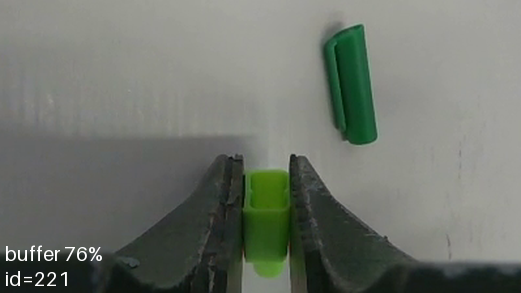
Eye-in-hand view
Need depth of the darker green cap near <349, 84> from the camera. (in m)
0.176 m.
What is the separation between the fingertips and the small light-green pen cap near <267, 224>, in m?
0.033 m.
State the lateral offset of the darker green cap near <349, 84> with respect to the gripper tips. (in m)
Right 0.027 m.
